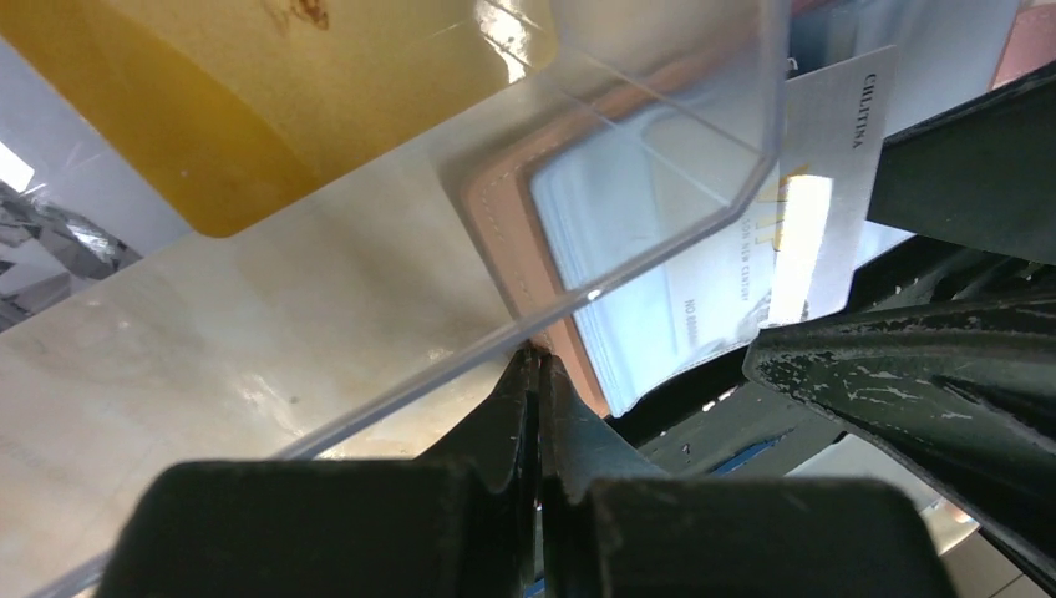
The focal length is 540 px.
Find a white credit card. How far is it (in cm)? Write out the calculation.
Position in the image: (798, 237)
Endpoints: (705, 358), (893, 77)
Apparent span = √((893 - 705)² + (358 - 77)²) = 338 px
Actual span ≈ 8.9 cm
Distance = focal length × actual span / apparent span = 540 × 8.9 / 338 = 14.2 cm
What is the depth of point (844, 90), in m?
0.123
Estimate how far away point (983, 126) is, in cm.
11.5
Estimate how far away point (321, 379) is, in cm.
12.6
